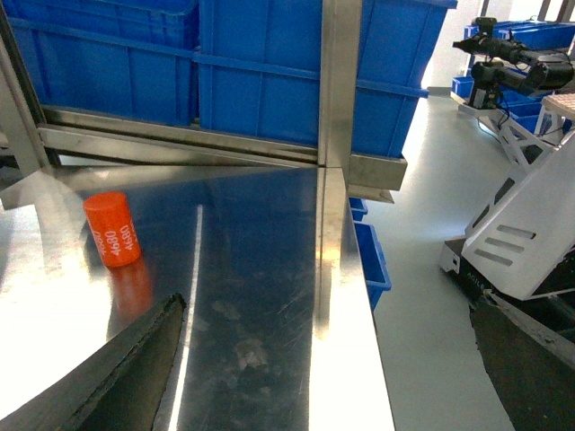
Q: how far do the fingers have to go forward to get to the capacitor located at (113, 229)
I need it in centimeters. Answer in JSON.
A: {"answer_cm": 28.2}
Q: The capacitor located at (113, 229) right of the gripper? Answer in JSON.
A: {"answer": false}
